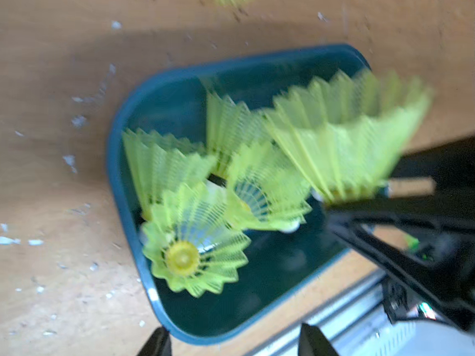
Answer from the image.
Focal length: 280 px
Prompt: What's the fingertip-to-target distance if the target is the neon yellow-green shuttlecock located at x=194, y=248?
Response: Around 102 mm, I'd say.

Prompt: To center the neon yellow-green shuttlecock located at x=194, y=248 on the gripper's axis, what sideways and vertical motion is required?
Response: You'd move 23 mm left and 39 mm down.

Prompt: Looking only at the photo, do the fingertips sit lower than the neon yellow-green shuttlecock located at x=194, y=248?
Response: Yes.

